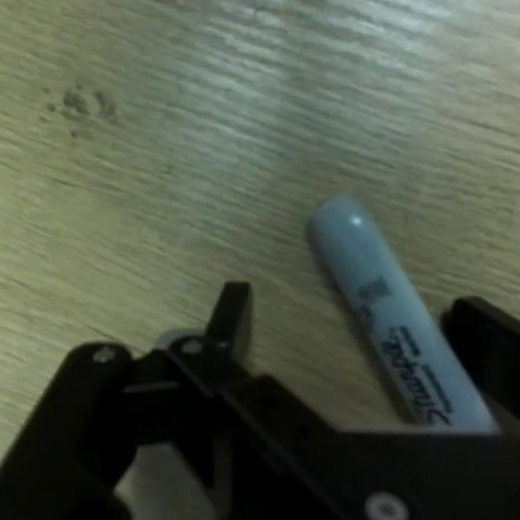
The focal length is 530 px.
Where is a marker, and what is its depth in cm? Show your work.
Position in the image: (404, 318)
Opposite edges: (369, 342), (426, 307)
Size in the image = √((426 − 369)² + (342 − 307)²) = 67 px
Real size ≈ 1.8 cm
Distance = focal length × real size / size in the image = 530 × 1.8 / 67 = 14.2 cm
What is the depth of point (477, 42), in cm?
15.8
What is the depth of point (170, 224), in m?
0.167
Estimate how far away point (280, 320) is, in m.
0.165
